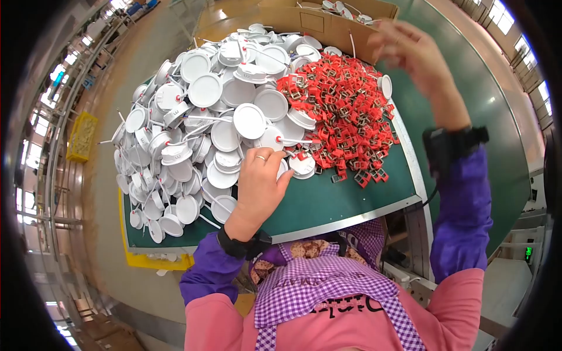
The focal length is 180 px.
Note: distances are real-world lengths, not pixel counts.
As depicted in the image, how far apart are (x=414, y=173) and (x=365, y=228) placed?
21.9cm

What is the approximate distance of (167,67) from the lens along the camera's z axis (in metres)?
0.311

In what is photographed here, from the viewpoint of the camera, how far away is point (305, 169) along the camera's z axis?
0.403 meters

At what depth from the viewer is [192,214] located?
37.5 centimetres

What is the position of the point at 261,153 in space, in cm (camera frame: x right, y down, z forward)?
(-4.0, -3.3, 29.8)

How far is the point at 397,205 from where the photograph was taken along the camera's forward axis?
38.7cm

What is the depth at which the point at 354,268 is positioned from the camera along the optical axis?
30.3 centimetres

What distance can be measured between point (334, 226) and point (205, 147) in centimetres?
33.6

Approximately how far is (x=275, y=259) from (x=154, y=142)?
0.394 m

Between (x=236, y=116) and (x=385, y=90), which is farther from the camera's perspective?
(x=385, y=90)

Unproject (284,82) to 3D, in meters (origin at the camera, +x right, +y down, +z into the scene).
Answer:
(0.000, -0.193, 0.349)

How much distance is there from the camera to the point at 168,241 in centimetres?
41.5

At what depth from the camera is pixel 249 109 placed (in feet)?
1.069

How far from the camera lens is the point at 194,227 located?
1.356 ft

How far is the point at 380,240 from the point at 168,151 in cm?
60.2

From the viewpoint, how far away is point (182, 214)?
14.92 inches

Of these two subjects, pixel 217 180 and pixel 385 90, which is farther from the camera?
pixel 385 90

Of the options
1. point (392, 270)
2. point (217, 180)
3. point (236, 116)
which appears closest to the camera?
point (236, 116)

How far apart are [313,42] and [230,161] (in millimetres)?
475

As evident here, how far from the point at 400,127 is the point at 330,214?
1.046 feet

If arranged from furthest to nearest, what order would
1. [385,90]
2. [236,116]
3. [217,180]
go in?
[385,90] → [217,180] → [236,116]

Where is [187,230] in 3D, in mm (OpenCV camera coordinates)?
(-266, 158, 418)
